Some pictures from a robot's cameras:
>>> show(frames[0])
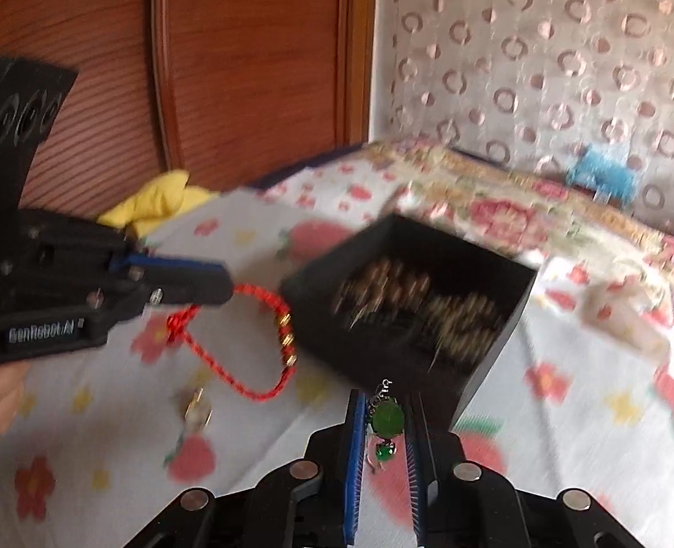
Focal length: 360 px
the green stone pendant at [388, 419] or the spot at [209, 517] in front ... the spot at [209, 517]
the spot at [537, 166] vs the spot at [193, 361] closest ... the spot at [193, 361]
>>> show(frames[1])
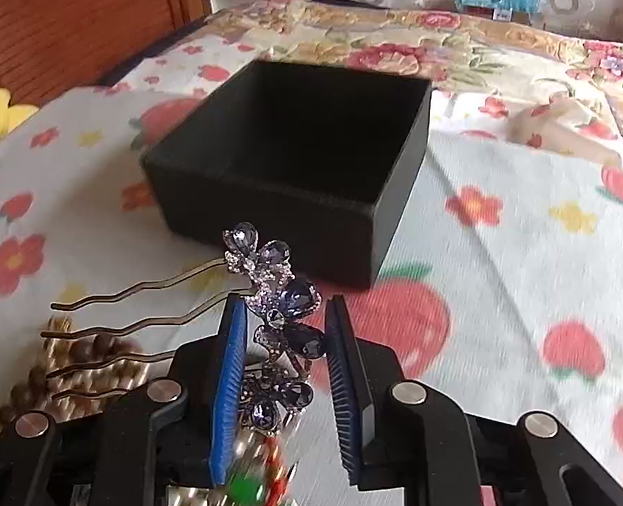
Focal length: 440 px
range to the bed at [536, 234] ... 9.0 inches
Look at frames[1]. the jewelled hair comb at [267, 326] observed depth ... 5.0 inches
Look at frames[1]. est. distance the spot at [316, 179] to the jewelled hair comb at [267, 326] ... 6.1 inches
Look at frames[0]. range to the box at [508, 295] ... 9.2 inches
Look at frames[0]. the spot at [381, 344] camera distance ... 6.8 inches
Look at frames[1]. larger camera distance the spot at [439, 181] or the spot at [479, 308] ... the spot at [439, 181]
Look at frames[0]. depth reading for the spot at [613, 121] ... 50.9 inches
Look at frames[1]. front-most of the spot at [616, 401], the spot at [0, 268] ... the spot at [616, 401]
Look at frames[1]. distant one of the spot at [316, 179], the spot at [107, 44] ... the spot at [107, 44]
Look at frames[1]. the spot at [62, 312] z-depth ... 8.5 inches
